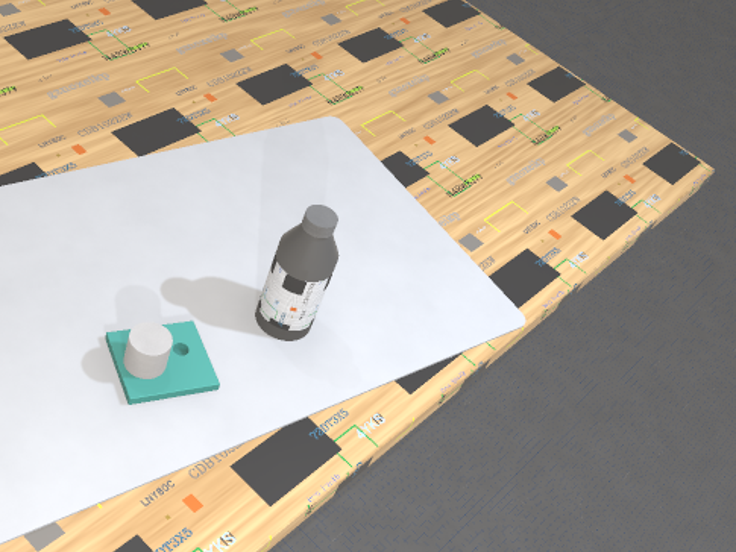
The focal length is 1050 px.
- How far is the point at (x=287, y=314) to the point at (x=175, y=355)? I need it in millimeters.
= 111
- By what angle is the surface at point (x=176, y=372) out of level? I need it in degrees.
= 0
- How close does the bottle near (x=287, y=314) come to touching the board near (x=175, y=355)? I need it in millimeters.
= 64
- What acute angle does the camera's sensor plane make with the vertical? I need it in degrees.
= 42
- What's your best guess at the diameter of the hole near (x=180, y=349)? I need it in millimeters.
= 15
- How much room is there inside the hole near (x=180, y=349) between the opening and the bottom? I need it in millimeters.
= 8
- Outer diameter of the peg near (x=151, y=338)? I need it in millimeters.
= 37
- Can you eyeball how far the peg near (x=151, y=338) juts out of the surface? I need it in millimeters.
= 32
